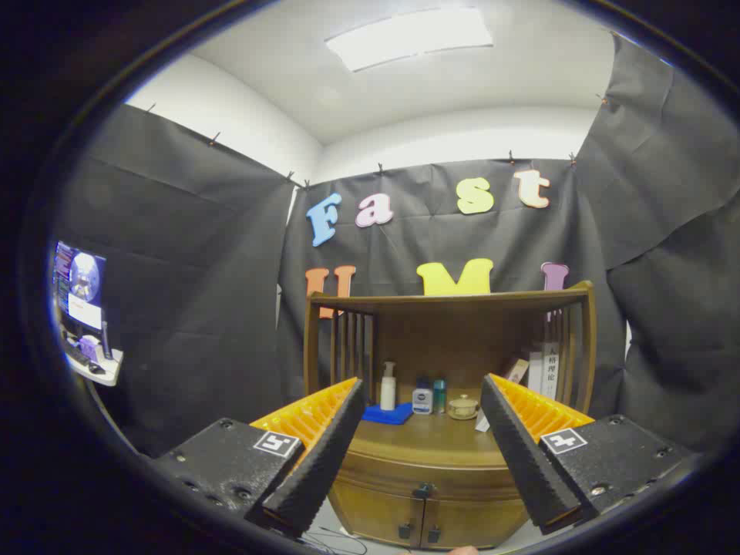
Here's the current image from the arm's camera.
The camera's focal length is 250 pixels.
**Question:** What distance is there between the spot at pixel x=512, y=135 and the spot at pixel x=364, y=201, in feet? Number only.
**Answer:** 4.7

**Question:** Check which of the spot at pixel x=489, y=361 and the spot at pixel x=587, y=216 is farther from the camera.
**Answer:** spot at pixel x=587, y=216

**Question:** Now find how far the spot at pixel x=370, y=232 is from the spot at pixel x=587, y=285. Answer in feet. Number only.
**Answer:** 3.8

**Question:** How much distance separates the camera from the spot at pixel x=512, y=135, in feet? Number only.
**Answer:** 4.9

**Question:** Looking at this photo, what's the depth of the spot at pixel x=388, y=274, in feet? Number only.
**Answer:** 4.0

